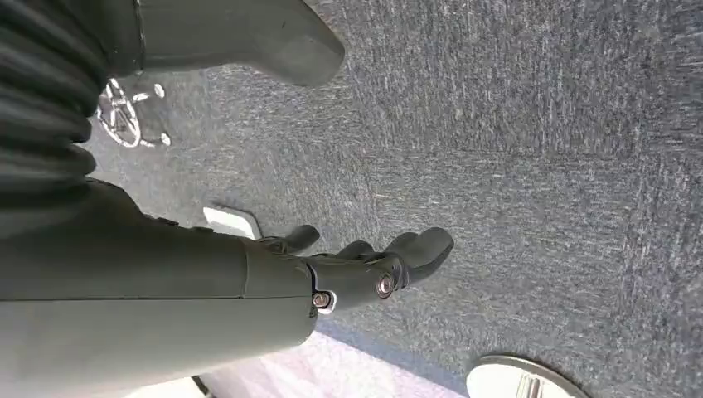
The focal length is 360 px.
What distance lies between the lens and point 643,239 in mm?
550

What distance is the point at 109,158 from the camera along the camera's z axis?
149.9 cm

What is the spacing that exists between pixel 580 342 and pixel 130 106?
4.675 ft

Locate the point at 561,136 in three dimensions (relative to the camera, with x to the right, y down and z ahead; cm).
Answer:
(31.8, -9.9, 54.1)

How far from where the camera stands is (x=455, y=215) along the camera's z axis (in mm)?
719

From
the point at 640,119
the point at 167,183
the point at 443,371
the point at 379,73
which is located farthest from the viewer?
the point at 167,183

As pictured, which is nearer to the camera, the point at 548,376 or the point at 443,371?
the point at 548,376

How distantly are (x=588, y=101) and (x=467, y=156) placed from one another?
19.9cm

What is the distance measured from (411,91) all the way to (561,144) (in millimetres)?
257

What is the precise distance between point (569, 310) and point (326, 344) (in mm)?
849

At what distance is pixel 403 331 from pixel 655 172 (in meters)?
0.708

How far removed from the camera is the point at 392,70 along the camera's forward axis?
2.069ft

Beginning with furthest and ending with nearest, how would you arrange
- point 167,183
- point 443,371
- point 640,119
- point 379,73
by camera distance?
1. point 167,183
2. point 443,371
3. point 379,73
4. point 640,119

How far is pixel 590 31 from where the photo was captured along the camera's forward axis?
0.460m

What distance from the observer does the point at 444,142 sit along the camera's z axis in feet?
2.132

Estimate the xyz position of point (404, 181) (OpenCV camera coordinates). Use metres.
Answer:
(0.109, -0.042, 0.741)

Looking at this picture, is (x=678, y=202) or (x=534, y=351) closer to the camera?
(x=678, y=202)

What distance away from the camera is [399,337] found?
1.032m

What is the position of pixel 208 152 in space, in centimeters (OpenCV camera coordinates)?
(-42.8, -14.7, 106.6)

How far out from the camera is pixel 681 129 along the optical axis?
18.12 inches

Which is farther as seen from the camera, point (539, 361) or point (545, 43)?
point (539, 361)

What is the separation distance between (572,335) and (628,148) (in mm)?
404

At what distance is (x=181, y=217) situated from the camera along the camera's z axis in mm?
1406
